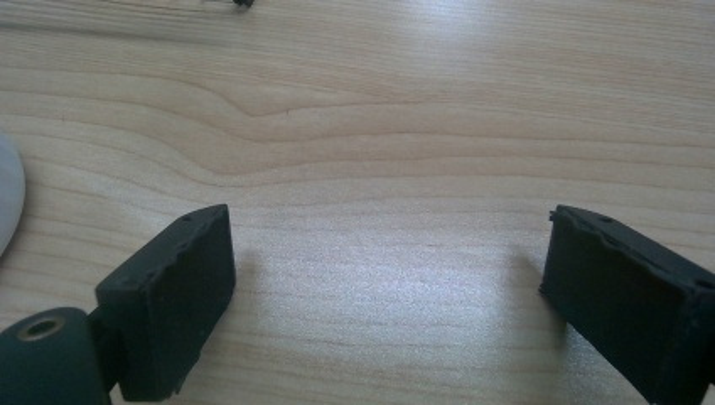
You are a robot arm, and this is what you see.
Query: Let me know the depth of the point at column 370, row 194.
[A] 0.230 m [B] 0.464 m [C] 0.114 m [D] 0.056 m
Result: C
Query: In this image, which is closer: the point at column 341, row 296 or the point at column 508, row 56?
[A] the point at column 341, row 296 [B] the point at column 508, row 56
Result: A
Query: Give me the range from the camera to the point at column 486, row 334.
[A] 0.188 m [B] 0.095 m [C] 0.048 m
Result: B
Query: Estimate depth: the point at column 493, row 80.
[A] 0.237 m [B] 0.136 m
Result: B
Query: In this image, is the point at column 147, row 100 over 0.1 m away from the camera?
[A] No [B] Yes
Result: B
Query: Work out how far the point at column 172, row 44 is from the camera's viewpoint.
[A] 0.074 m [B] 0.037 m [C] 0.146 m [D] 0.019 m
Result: C
